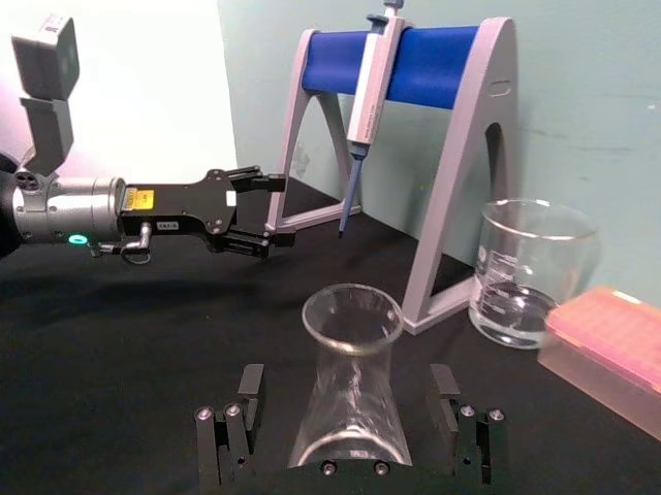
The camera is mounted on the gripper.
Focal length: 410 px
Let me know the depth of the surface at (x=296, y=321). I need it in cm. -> 41.9 cm, roughly.
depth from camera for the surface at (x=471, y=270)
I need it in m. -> It's 0.506 m away.
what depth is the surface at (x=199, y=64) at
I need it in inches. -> It's roughly 38.9 in from the lens.
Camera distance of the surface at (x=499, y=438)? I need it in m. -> Looks like 0.129 m.
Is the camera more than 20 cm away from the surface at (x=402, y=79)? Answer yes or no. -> Yes.
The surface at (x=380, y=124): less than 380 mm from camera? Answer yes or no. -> No.
